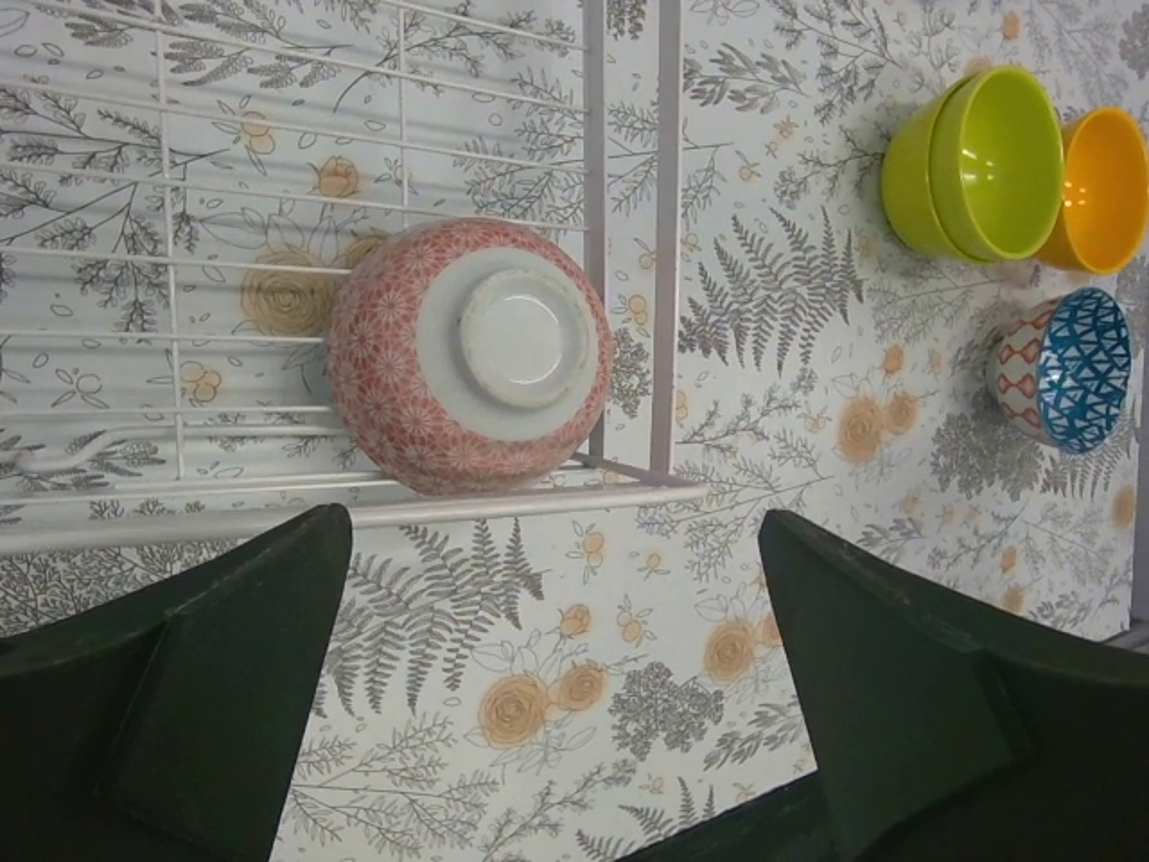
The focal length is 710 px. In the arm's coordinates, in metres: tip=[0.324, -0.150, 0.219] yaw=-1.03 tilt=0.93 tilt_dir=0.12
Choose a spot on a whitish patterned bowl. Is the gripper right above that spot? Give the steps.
Whitish patterned bowl: pixel (473, 351)
Spot straight below the gripper: (389, 467)
Error right in the picture ≈ 0.017 m
Error up in the picture ≈ 0.041 m
Picture right, in the arm's axes = (cos(yaw), sin(yaw)) = (cos(-1.03), sin(-1.03)) = (0.515, -0.857)
Picture up, in the arm's axes = (-sin(yaw), cos(yaw)) = (0.857, 0.515)
Move = error right * picture right + error up * picture up = 0.017 * (0.515, -0.857) + 0.041 * (0.857, 0.515) = (0.044, 0.007) m
Target = tip + move = (0.324, -0.150) + (0.044, 0.007) = (0.368, -0.143) m
Distance to move = sqrt(0.044^2 + 0.007^2) = 0.045 m
Lined up (within 0.02 m)? 0.045 >= 0.02, so no
